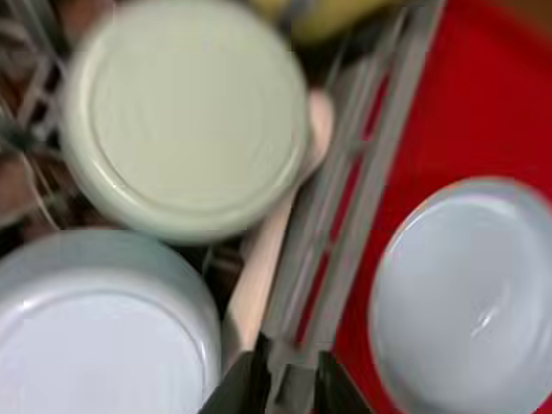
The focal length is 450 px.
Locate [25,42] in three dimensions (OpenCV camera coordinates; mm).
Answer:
(-133, -88, 246)

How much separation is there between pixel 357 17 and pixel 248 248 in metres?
0.134

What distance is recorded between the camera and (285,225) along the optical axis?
0.823 ft

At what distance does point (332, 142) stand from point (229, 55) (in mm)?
82

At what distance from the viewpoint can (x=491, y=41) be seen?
34.0 cm

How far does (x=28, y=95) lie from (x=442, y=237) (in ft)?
0.900

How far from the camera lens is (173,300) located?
0.594 ft

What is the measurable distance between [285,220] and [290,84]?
8.3 centimetres

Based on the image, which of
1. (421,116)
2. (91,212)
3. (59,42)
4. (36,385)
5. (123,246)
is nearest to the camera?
(36,385)

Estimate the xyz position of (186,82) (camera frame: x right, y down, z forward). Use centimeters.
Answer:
(-3.6, -4.9, 18.2)

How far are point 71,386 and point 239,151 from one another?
0.111 metres

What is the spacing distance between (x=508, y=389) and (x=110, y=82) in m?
0.343

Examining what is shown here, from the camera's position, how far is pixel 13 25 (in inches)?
9.58

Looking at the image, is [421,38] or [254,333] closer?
[421,38]

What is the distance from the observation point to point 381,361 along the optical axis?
306 millimetres

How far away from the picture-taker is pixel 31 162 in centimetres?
24.4

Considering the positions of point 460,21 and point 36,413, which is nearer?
point 36,413

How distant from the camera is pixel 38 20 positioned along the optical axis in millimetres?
193

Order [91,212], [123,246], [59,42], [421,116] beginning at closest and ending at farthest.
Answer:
[123,246]
[59,42]
[91,212]
[421,116]

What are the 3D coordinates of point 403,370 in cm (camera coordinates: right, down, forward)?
(9.0, 11.5, 31.4)

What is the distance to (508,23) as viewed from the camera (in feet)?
1.091

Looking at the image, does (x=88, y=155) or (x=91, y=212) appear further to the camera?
(x=91, y=212)

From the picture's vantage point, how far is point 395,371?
311 millimetres
